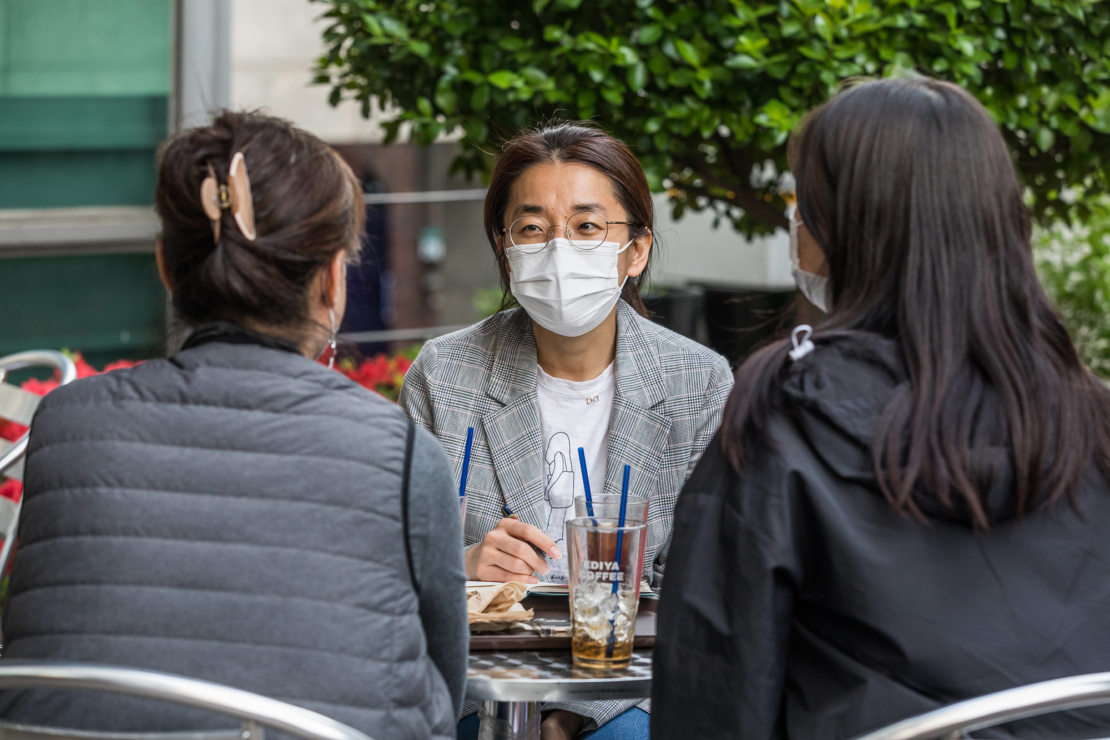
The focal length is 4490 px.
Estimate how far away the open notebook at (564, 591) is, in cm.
463.9
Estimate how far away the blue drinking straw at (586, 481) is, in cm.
476.3
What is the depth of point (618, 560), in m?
4.411
